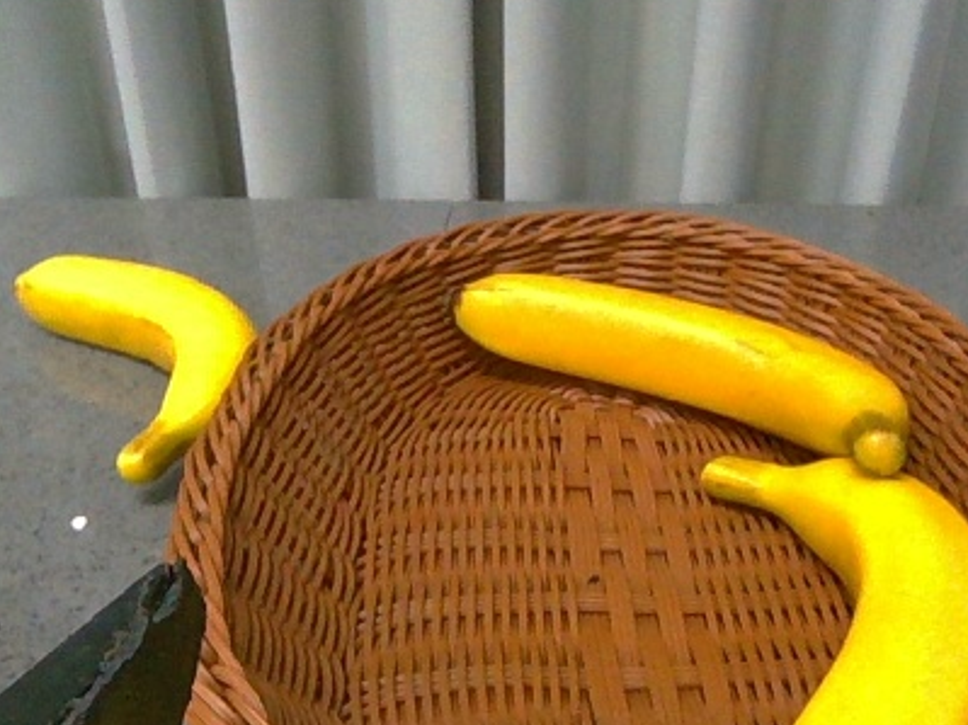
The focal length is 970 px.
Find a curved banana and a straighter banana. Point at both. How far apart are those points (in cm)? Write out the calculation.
Curved banana: at (884, 692), depth ~ 22.8 cm
Straighter banana: at (675, 352), depth ~ 37.7 cm
Difference across the image ~ 8.5 cm
Depth difference = 37.7 - 22.8 = 14.9 cm
Total distance = sqrt(difference across the image**2 + depth difference**2) = sqrt(8.5**2 + 14.9**2) = 17.2 cm
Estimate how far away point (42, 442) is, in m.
0.40
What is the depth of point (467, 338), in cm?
42.0
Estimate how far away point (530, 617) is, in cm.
30.1
